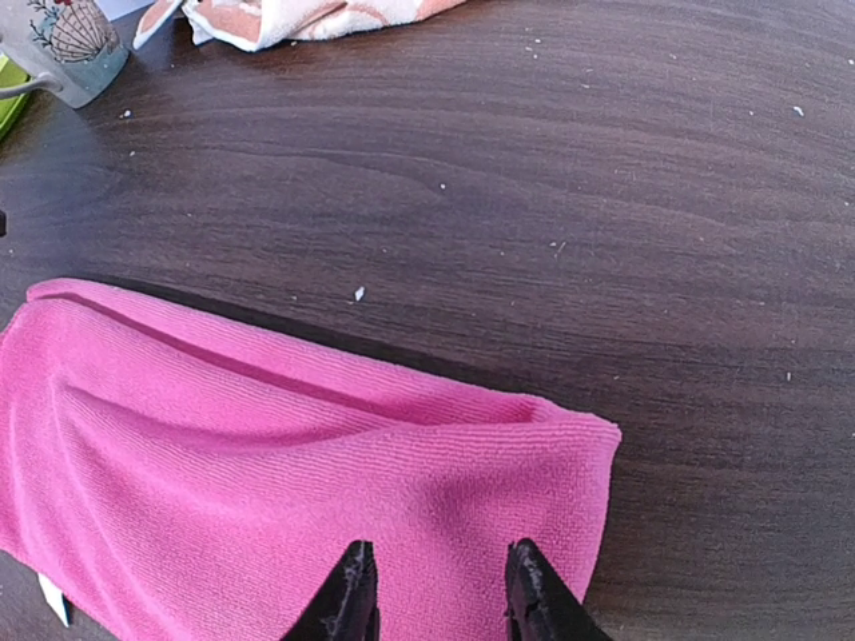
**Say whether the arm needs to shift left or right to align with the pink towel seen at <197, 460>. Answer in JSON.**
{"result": "left"}

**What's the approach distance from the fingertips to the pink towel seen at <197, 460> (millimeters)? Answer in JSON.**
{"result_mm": 40}

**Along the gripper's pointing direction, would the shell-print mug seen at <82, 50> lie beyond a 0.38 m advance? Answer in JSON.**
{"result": false}

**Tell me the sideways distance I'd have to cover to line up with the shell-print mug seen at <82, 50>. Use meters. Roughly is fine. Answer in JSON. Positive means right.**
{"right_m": -0.28}

